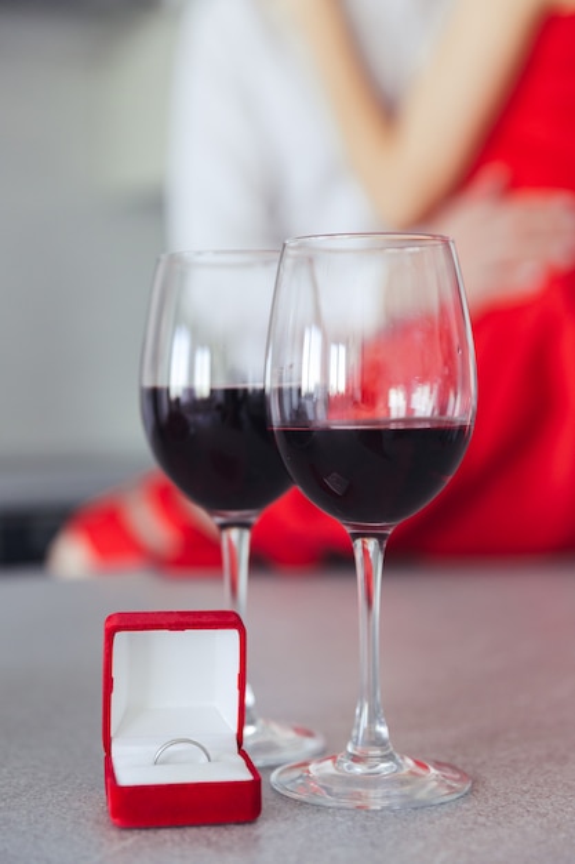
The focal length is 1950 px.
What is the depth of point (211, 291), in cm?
84.9
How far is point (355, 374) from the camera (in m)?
0.72
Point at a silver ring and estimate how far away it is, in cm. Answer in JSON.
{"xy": [179, 741], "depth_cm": 71.3}
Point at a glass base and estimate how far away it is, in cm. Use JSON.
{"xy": [371, 783], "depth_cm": 72.7}
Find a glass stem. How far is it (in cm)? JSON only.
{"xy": [370, 686], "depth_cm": 74.2}
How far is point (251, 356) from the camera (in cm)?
84.5
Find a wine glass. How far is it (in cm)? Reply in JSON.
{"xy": [370, 450], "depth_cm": 73.1}
